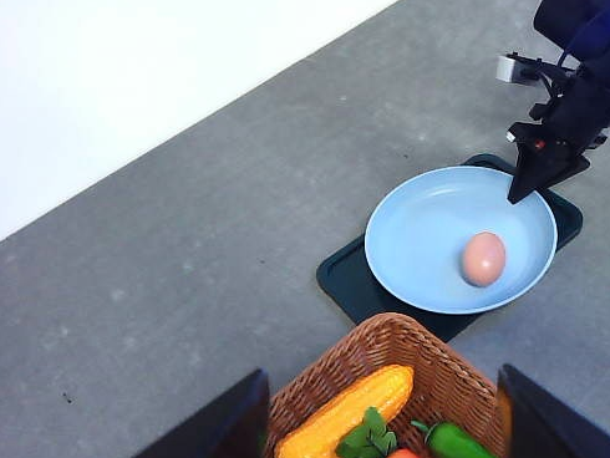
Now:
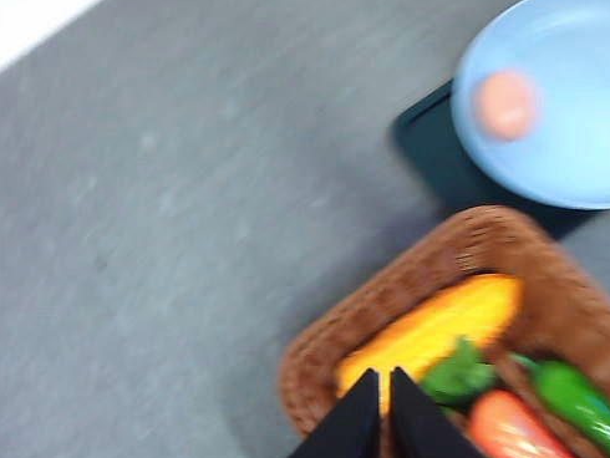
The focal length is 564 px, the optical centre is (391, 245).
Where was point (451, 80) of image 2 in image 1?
[362, 235]
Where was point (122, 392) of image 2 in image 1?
out of view
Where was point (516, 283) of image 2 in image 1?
[413, 368]
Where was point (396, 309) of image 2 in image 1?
[322, 398]
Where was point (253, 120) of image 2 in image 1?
[207, 273]
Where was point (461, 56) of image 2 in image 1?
[368, 220]
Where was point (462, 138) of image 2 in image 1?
[371, 275]
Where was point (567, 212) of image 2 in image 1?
[451, 322]
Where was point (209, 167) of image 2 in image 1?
[169, 311]
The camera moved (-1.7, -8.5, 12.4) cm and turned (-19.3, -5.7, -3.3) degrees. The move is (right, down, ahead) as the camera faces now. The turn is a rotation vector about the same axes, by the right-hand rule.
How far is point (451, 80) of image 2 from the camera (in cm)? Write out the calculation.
Same point in image 1: (362, 235)
Lens distortion: small
With the camera's turn undone = (362, 235) rotated by (19.3, 5.7, 3.3) degrees = (425, 36)
Disparity in y = 36 − 80 = -44 px
Pixels from centre = 36 − 245 = -209 px
Depth = (focal length × move down − pixels from centre × move ahead) ÷ disparity = (564 × (-8.5) − (-209) × 12.4) ÷ (-44) = (-4794 − (-2591.6)) ÷ (-44) = -2202.4 ÷ (-44) = 50.1 cm
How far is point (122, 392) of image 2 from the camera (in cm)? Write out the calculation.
Same point in image 1: out of view, so can't triangulate
Depth by eye ≈ 45.6 cm
